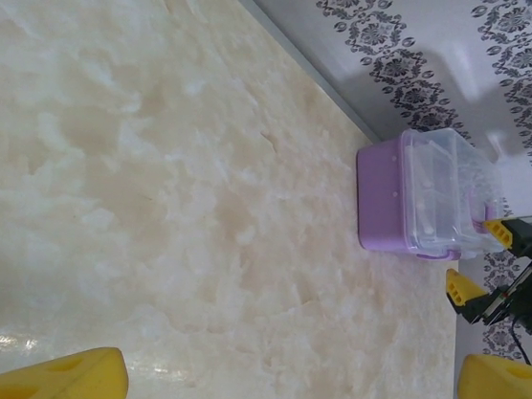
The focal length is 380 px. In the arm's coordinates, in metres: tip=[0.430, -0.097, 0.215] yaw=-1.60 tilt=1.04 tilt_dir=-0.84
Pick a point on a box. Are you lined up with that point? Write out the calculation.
Box: at (426, 196)
Where the gripper would land if it went straight down: (27, 329)
Gap right in the picture ≈ 0.362 m
Gap up in the picture ≈ 0.144 m
Picture right, in the arm's axes = (cos(yaw), sin(yaw)) = (cos(-1.60), sin(-1.60)) = (-0.029, -1.000)
Picture up, in the arm's axes = (-sin(yaw), cos(yaw)) = (1.000, -0.029)
Move = gap right × picture right + gap up × picture up = 0.362 × (-0.029, -1.000) + 0.144 × (1.000, -0.029) = (0.134, -0.366) m
New position = tip + move = (0.430, -0.097) + (0.134, -0.366) = (0.564, -0.463) m
Distance to move = √(0.134² + (-0.366)²) = 0.390 m
Lined up (within 0.02 m)? 0.390 ≥ 0.02, so no
